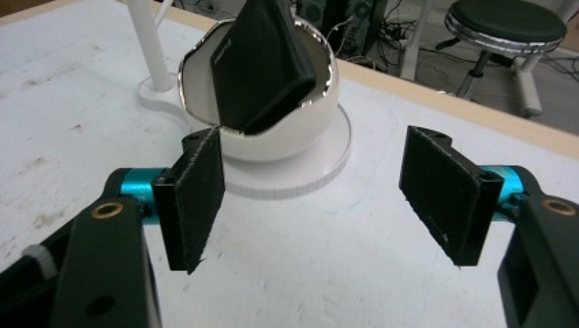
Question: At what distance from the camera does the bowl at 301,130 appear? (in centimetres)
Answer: Roughly 22.8 cm from the viewpoint.

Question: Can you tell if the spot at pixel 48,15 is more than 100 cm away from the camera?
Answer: No

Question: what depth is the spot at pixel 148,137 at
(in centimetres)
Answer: 30.8 cm, roughly.

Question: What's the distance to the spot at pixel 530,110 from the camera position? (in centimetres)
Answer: Its depth is about 129.0 cm.

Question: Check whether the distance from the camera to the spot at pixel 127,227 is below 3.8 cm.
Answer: No

